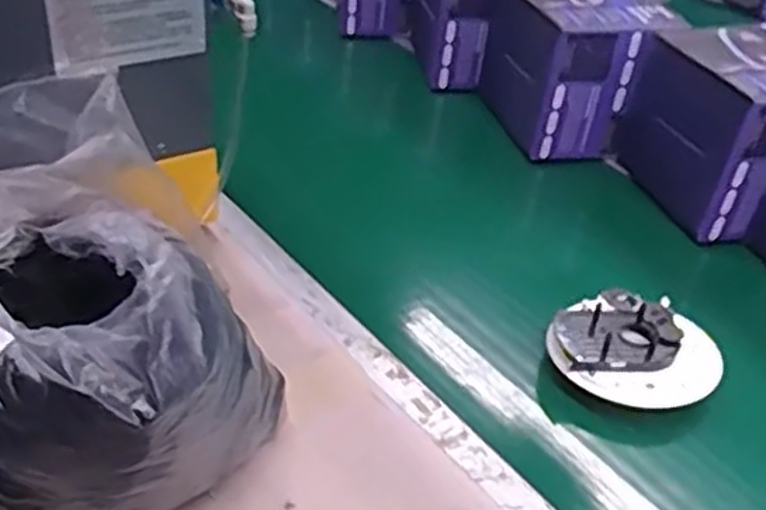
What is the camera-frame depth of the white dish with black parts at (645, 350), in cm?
68.5
